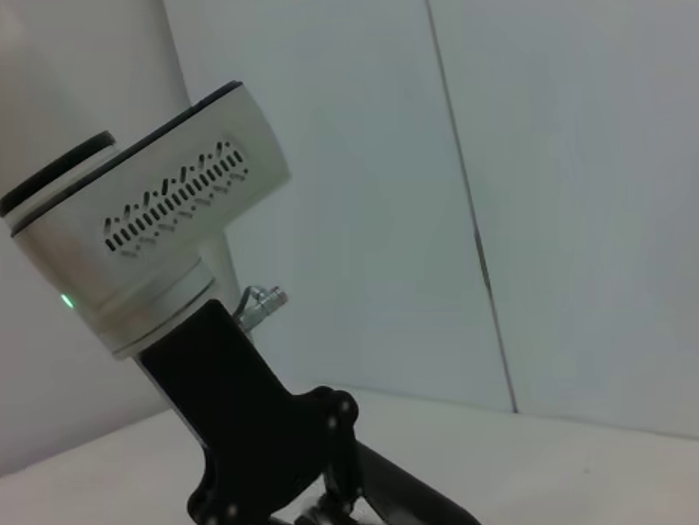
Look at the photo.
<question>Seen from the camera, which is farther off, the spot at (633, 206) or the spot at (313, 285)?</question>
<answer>the spot at (313, 285)</answer>
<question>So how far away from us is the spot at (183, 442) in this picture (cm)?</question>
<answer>90.0 cm</answer>
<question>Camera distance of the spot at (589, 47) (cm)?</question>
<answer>60.0 cm</answer>
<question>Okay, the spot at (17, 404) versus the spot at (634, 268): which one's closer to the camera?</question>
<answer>the spot at (634, 268)</answer>
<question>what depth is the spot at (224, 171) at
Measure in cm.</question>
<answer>39.4 cm</answer>
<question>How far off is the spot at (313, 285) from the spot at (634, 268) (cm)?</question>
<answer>40.3 cm</answer>
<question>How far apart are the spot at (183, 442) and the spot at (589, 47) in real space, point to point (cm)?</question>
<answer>54.0 cm</answer>
